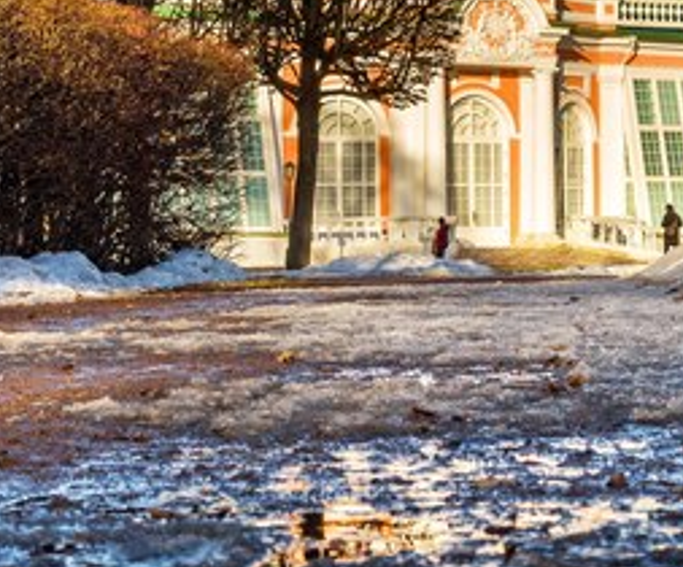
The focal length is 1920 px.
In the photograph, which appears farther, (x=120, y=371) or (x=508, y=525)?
(x=120, y=371)

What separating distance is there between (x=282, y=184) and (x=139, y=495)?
137ft

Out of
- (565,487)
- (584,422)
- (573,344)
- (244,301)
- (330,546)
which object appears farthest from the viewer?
(244,301)

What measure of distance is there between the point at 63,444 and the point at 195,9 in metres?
28.4

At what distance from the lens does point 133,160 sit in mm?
25842

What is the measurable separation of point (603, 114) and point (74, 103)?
106ft

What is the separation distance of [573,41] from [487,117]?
4.33m

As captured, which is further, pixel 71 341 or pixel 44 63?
pixel 44 63

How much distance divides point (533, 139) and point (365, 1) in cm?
1486

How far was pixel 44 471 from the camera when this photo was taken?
20.5 ft

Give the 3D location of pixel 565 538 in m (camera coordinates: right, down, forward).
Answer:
(0.56, 0.63, 4.79)

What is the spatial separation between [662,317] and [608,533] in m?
10.2

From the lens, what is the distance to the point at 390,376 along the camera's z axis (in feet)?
32.0

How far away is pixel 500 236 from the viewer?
4978cm

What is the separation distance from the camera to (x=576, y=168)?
52765 mm

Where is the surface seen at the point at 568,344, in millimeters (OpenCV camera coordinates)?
(1423, 380, 12023)

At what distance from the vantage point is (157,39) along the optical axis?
2642cm

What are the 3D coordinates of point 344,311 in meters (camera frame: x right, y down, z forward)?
(0.03, 0.25, 17.29)

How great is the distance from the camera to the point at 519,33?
48709 mm

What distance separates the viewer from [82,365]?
10.6 metres

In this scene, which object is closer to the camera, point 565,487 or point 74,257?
point 565,487

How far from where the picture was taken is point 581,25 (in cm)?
5240

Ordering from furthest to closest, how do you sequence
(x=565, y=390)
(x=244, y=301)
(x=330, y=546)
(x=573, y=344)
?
1. (x=244, y=301)
2. (x=573, y=344)
3. (x=565, y=390)
4. (x=330, y=546)
